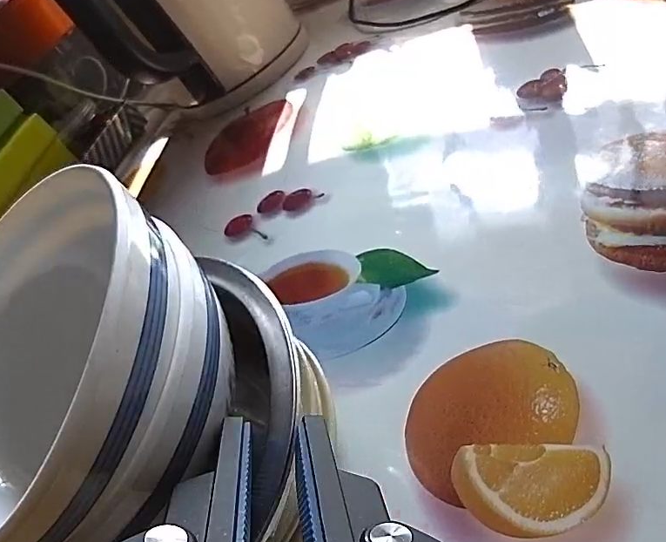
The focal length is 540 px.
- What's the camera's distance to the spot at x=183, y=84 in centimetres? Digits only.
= 43.6
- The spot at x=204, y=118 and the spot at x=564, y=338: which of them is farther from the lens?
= spot at x=204, y=118
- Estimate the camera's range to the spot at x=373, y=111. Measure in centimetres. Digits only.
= 33.8
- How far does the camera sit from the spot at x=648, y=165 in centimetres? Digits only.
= 21.0
